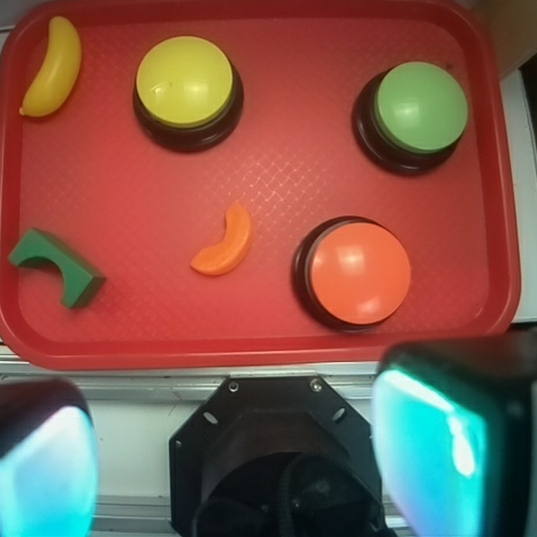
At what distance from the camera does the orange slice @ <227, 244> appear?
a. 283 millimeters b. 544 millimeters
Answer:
a
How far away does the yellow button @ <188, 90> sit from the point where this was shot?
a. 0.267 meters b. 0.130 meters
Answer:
a
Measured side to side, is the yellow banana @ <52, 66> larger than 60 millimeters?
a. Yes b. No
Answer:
b
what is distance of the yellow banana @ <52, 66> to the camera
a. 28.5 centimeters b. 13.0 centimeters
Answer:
a
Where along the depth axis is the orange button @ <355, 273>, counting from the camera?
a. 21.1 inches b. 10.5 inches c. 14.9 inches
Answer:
b
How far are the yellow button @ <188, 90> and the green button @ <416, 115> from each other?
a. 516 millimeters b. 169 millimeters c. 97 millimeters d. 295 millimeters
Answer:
b
